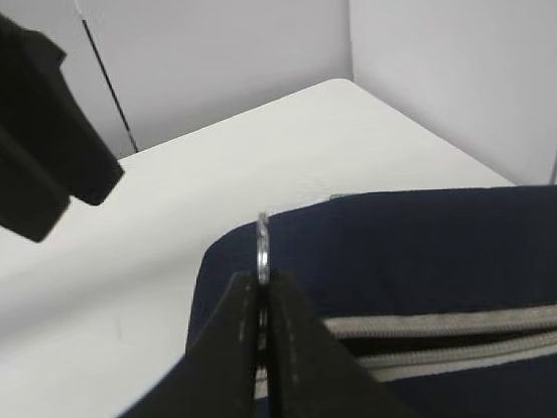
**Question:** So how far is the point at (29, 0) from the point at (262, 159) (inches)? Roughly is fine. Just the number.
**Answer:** 14

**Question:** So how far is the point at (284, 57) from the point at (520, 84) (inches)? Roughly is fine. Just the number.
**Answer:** 16

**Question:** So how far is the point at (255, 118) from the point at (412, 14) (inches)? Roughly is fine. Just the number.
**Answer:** 11

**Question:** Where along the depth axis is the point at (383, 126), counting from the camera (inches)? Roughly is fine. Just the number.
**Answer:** 27

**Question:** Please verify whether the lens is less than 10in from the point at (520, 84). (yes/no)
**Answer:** No

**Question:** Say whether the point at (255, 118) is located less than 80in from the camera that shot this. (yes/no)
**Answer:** Yes

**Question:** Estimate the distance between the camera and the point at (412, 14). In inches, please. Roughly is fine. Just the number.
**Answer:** 24

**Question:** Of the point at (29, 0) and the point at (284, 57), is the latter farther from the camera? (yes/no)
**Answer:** Yes

